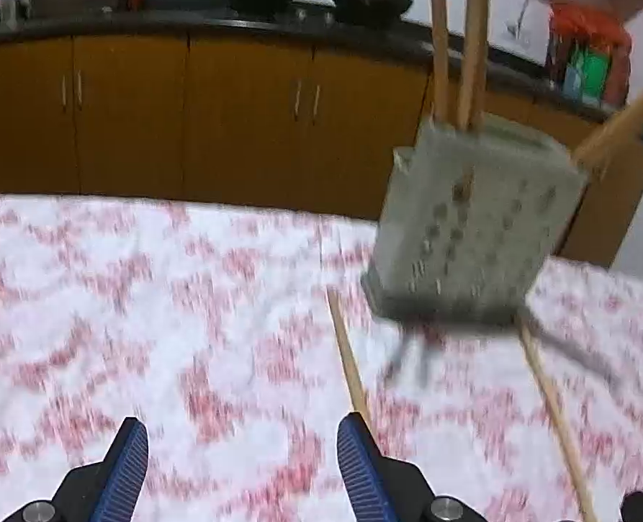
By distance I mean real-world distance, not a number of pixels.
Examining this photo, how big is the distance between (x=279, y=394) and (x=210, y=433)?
0.048m

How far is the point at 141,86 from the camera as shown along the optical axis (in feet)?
4.177

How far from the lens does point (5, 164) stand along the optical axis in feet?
4.332

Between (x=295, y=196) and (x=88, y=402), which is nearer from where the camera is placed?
(x=88, y=402)

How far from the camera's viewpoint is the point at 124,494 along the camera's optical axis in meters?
0.085

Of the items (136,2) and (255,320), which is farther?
(136,2)

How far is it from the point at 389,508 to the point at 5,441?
20.0cm

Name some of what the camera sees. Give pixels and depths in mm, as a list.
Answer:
- grey perforated utensil holder [469,227]: 286 mm

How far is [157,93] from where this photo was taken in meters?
1.295

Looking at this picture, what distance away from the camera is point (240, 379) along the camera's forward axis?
0.807 ft

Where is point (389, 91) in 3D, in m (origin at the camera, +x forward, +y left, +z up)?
(1.384, -0.239, 0.558)

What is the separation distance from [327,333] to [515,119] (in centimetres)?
148.3

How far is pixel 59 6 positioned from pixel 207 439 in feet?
6.639

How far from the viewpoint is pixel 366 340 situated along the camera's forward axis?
0.298 metres

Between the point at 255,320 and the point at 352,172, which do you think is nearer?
the point at 255,320

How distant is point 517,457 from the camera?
23.5 centimetres

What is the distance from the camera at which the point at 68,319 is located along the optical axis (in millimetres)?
254

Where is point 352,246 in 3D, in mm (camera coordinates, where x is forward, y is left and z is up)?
(403, -28, 13)
